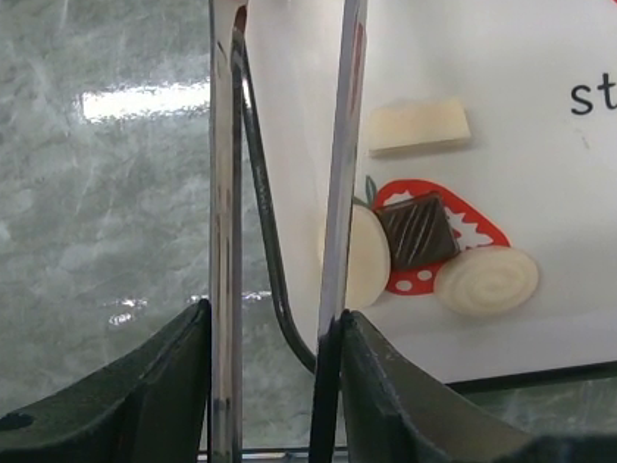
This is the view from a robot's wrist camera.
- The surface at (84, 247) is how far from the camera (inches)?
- 9.7 inches
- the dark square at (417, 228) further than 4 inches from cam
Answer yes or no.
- Yes
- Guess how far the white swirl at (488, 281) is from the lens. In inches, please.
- 8.7 inches
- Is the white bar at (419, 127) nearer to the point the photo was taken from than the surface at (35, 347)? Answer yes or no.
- Yes
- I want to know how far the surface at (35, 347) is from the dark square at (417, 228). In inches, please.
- 6.9 inches
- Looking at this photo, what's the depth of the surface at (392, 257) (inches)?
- 8.6 inches
